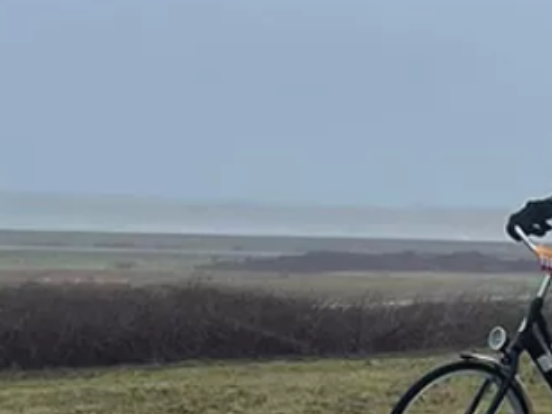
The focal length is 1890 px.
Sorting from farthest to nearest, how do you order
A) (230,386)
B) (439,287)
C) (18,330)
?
(439,287), (18,330), (230,386)

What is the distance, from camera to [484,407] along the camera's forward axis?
24.3 ft

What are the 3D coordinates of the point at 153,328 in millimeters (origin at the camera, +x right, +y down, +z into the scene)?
(-1826, 1816, 28195)

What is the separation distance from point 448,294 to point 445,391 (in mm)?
25082

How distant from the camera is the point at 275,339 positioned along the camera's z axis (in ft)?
94.3

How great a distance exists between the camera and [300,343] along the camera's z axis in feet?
94.6

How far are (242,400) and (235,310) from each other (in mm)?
11951

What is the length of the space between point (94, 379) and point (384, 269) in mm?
28728

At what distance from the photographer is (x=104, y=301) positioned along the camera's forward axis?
28.5 meters

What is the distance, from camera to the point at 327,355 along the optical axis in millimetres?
28156

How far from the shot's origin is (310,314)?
29.4m

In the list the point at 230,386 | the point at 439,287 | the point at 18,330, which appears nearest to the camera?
the point at 230,386

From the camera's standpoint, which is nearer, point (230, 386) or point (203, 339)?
point (230, 386)

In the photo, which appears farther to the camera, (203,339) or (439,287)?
(439,287)

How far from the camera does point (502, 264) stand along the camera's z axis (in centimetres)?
4699

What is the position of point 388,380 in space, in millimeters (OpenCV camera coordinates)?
(1177, 1826, 19805)

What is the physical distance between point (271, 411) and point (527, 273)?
2540 centimetres

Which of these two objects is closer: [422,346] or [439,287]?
[422,346]

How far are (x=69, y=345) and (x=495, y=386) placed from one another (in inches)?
799

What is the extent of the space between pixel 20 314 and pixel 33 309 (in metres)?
0.29

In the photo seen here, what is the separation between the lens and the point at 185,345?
28.4 metres

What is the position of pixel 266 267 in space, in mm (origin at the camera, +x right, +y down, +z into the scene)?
(-271, 1700, 52721)

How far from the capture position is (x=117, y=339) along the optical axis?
91.3ft
